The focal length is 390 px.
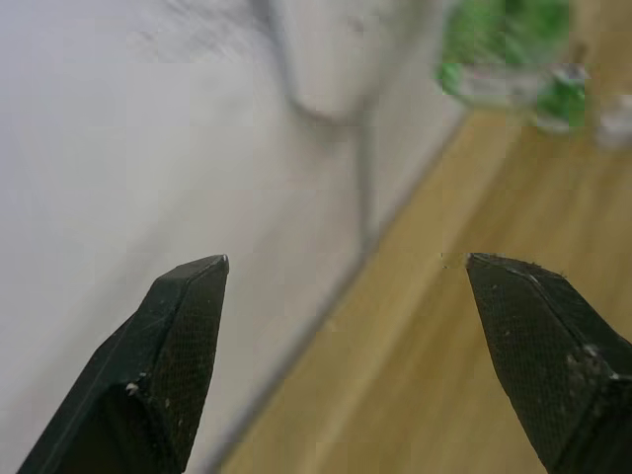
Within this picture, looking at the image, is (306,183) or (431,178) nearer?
(306,183)

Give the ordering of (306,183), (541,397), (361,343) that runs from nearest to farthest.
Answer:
(541,397)
(306,183)
(361,343)

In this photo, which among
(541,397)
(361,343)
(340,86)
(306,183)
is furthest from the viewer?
(361,343)

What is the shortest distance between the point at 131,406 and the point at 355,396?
236 mm

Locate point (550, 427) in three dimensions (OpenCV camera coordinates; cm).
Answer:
(4.2, 3.5, 6.8)

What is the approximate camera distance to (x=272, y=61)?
159 mm

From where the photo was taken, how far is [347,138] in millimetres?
242

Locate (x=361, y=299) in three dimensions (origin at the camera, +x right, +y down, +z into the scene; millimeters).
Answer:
(40, 53, 310)

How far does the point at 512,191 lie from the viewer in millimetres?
338

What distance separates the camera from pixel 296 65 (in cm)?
14.8

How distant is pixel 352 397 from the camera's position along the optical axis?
270mm

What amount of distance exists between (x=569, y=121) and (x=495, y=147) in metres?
0.073

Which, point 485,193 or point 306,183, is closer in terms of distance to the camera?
point 306,183

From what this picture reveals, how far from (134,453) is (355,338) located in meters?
0.245

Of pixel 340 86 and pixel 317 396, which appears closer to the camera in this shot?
pixel 340 86

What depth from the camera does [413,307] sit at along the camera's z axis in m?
0.297

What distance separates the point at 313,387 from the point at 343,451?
0.046 m

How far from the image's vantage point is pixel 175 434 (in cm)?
6.6

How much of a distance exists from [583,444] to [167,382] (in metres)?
0.068

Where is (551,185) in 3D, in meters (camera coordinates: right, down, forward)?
(0.207, -0.040, 0.332)

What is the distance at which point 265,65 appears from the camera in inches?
6.28

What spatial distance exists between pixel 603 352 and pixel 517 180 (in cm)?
32.1

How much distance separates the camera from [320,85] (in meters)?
0.159
